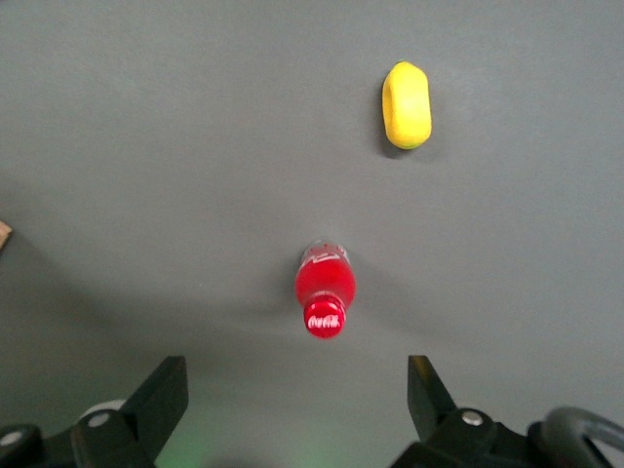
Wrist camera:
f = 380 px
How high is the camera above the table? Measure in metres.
0.423
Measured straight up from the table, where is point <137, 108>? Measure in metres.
0.000
